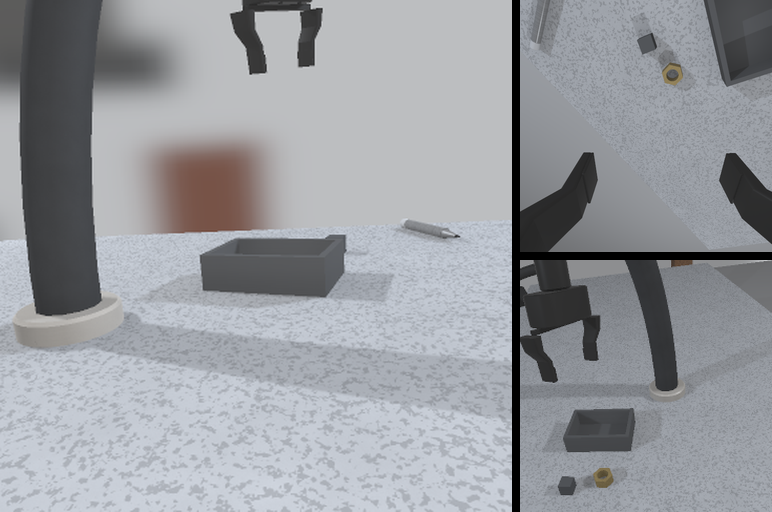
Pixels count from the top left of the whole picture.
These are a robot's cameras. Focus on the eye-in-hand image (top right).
line length the tray at (741, 37) to the nut at (674, 80): 11.7 cm.
the point at (524, 16) ↔ the point at (553, 177) distance: 199.4 cm.
distance between the marker at (539, 23) and the block at (647, 43): 18.3 cm.
range to the nut at (674, 80): 31.4 cm.
distance the point at (547, 157) to the point at (667, 32): 188.6 cm.
camera proximity the point at (553, 177) vs the tray at (741, 37): The tray at (741, 37).
the point at (718, 240) distance from the point at (581, 121): 123.9 cm.
